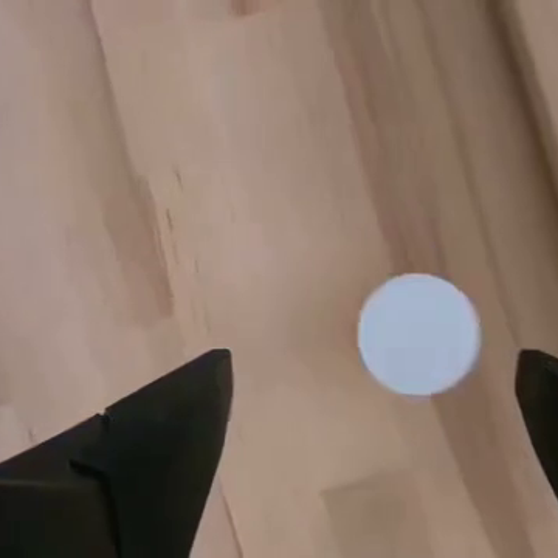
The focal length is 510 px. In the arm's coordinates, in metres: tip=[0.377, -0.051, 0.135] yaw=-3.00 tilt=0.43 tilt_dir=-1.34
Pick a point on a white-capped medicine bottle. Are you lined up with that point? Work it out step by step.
White-capped medicine bottle: at (419, 335)
Where the gripper would land: (368, 347)
Gap right in the picture ≈ 0.018 m
Gap up in the picture ≈ 0.004 m
Picture right, in the arm's axes = (cos(yaw), sin(yaw)) = (cos(-3.00), sin(-3.00)) = (-0.990, -0.141)
Picture up, in the arm's axes = (-sin(yaw), cos(yaw)) = (0.141, -0.990)
Move = gap right · picture right + gap up · picture up = 0.018 · (-0.990, -0.141) + 0.004 · (0.141, -0.990) = (-0.017, -0.006) m
New position = tip + move = (0.377, -0.051) + (-0.017, -0.006) = (0.360, -0.057) m
Length of the move = √((-0.017)² + (-0.006)²) = 0.018 m
Lined up (within 0.02 m)? 0.018 < 0.02, so yes
